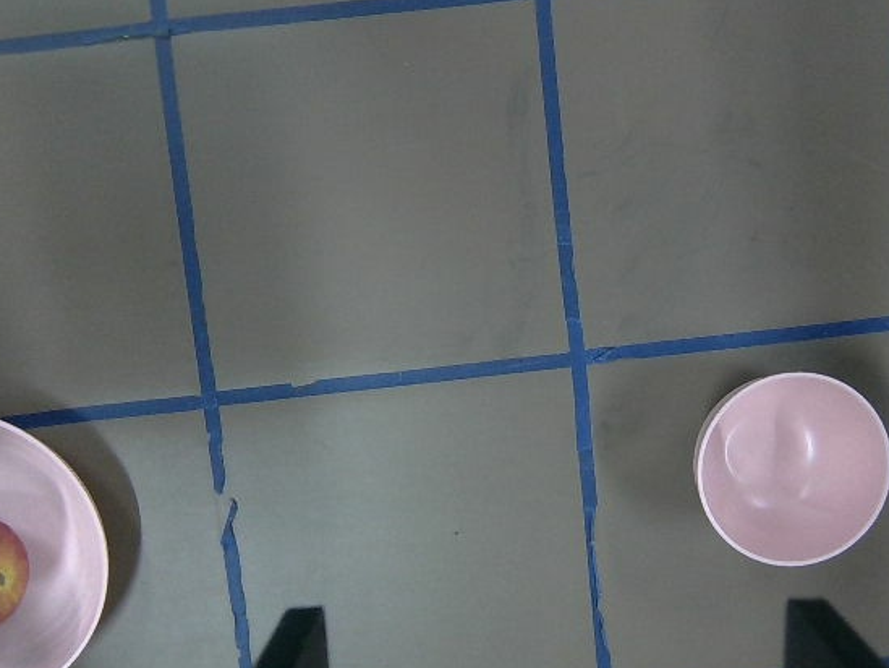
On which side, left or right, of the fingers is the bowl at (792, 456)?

right

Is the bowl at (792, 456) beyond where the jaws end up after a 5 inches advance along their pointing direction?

yes

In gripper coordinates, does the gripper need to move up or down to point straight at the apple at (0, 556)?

down

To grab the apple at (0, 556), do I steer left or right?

left

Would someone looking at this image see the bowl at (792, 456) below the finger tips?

no

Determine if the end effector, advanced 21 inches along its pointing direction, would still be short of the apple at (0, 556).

no

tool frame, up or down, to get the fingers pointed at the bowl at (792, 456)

down

